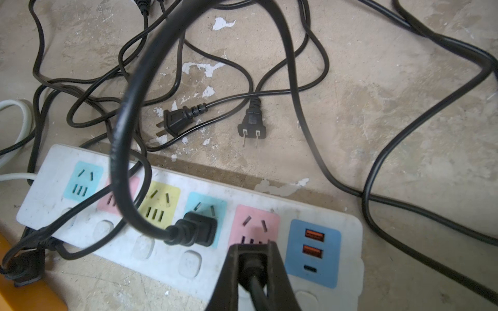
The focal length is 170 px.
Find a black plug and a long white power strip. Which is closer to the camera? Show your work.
Black plug: pixel (251, 128), depth: about 16.8 cm
Long white power strip: pixel (317, 235), depth: about 12.4 cm
Depths: 12.4 < 16.8
Answer: long white power strip
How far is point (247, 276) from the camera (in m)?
0.079
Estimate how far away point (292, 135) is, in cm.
17.6
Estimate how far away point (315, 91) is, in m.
0.185
